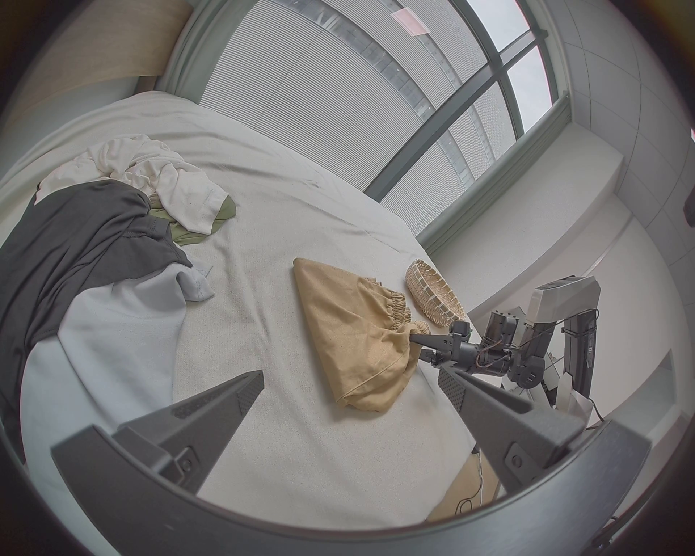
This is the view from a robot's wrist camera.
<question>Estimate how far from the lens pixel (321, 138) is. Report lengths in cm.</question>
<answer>~102.3 centimetres</answer>
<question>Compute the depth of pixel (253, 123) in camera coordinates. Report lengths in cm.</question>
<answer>~81.0 centimetres</answer>
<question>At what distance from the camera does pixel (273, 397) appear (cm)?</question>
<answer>~18.1 centimetres</answer>
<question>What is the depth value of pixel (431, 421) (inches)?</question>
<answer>~11.6 inches</answer>
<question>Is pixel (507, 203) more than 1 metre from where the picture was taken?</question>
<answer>yes</answer>
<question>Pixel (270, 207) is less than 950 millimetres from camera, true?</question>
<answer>yes</answer>
